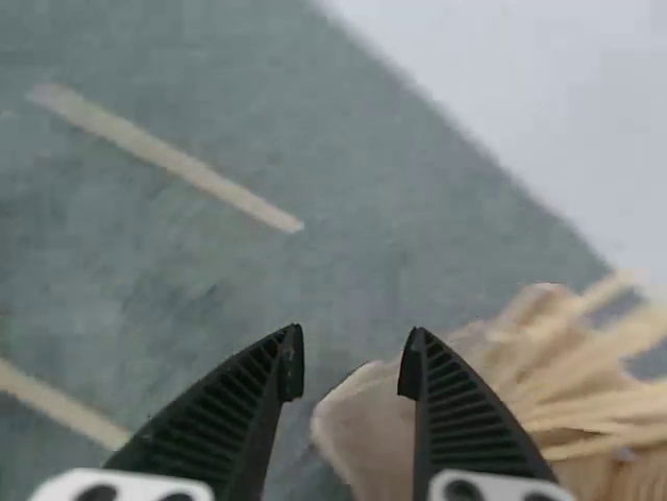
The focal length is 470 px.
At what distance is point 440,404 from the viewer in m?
0.098

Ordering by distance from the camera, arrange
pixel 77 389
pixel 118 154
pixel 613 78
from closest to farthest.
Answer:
1. pixel 77 389
2. pixel 118 154
3. pixel 613 78

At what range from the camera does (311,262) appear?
323 millimetres

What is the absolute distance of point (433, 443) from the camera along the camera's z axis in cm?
8.8

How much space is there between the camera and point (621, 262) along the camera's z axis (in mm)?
460

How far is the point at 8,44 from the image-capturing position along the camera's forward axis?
0.301 meters

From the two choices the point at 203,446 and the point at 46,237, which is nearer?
the point at 203,446

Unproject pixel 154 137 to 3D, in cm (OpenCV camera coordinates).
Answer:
(-12.5, -7.6, 31.5)

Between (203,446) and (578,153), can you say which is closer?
(203,446)

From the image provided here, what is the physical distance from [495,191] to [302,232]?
0.194 meters

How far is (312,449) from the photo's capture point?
0.276 m

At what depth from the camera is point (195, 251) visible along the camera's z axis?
11.61 inches

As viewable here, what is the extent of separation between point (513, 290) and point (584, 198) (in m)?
0.142

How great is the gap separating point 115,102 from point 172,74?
49 mm

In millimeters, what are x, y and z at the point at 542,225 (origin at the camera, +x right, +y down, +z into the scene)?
(182, -23, 428)

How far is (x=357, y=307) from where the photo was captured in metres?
0.322

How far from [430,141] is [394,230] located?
4.21 inches
